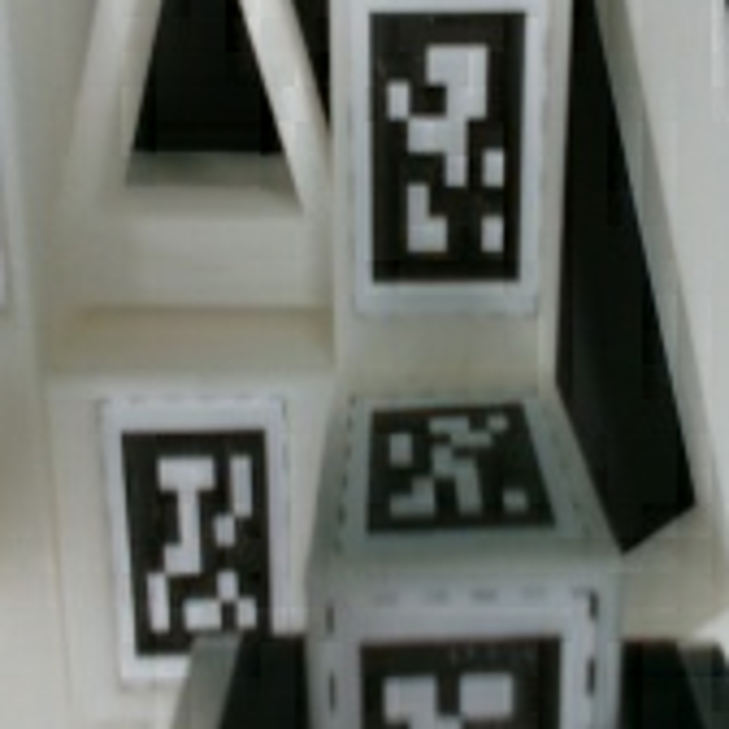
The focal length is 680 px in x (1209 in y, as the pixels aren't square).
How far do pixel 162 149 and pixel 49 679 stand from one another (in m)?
0.103

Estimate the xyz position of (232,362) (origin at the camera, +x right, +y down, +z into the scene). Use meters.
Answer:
(-0.019, 0.000, 0.099)

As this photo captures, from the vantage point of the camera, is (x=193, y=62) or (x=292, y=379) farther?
(x=193, y=62)

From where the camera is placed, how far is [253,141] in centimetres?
19.0

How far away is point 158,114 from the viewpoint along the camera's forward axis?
18.9 centimetres

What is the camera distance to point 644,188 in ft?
0.566

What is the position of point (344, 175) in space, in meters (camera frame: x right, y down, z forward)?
(-0.003, -0.014, 0.091)

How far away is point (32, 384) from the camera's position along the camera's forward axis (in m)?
0.098

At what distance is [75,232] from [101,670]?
3.7 centimetres

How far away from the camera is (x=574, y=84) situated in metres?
0.183

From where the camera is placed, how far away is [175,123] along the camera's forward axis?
190mm

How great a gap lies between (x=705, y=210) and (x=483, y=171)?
9.2 centimetres

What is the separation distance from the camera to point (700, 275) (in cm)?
15.9

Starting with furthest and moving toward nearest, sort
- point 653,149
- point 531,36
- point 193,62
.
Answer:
point 193,62 > point 653,149 > point 531,36

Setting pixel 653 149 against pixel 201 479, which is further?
pixel 653 149

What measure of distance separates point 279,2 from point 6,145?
37mm

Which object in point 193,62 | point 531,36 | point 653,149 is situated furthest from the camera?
point 193,62

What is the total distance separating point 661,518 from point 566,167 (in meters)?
0.071

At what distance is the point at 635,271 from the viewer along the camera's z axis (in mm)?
193

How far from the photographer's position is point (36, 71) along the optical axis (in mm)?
96

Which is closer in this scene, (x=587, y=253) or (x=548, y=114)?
(x=548, y=114)

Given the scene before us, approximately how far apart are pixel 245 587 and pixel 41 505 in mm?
29

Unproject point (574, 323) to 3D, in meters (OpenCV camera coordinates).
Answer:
(0.061, -0.007, 0.197)
